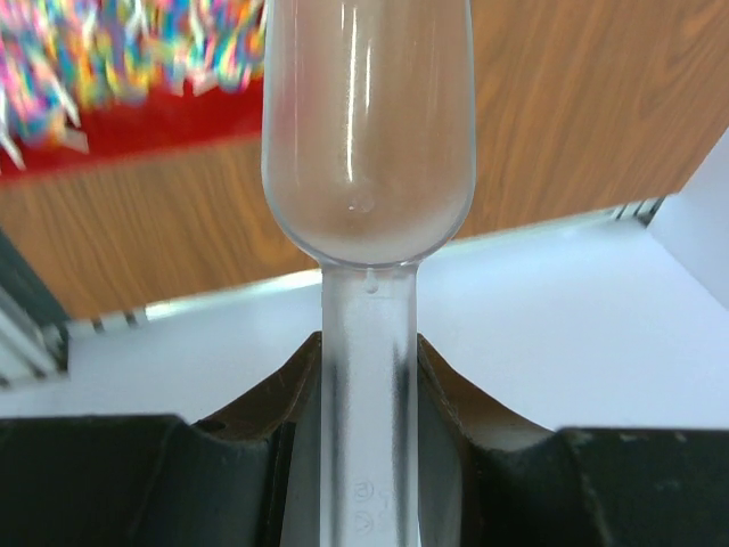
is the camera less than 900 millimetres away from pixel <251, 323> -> yes
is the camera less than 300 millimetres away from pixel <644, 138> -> no
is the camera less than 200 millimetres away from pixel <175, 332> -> no
